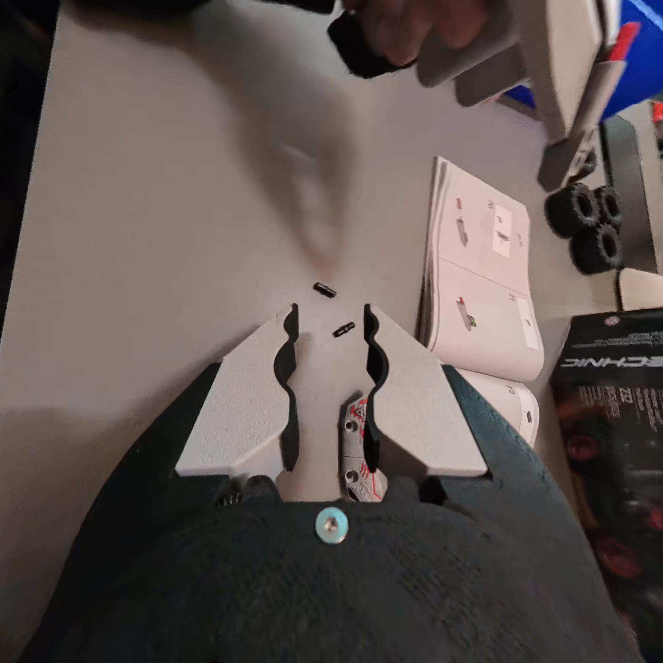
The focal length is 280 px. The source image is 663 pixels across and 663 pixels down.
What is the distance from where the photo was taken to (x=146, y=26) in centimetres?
18.1

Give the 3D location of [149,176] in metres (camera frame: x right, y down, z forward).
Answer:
(-0.112, -0.095, 0.170)

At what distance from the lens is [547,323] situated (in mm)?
300

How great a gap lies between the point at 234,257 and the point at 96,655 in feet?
0.580

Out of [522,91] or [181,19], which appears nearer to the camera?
[181,19]

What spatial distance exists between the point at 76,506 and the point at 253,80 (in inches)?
11.38

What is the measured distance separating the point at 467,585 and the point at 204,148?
239mm

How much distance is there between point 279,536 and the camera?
48 millimetres

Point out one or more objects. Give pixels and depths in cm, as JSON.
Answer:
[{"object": "smooth pale tabletop", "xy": [161, 215], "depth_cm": 17.1}]

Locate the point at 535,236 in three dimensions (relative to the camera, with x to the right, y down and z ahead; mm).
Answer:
(227, -107, 311)

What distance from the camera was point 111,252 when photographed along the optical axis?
15.8 centimetres

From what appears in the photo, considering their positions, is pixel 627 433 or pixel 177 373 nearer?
pixel 177 373

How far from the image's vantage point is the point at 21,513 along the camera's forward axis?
0.132 m

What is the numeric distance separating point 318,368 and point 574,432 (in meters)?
0.271

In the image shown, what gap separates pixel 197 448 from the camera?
66 mm

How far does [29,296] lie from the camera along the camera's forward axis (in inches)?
5.60

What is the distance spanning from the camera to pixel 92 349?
0.491ft

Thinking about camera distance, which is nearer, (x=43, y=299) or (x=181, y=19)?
(x=43, y=299)
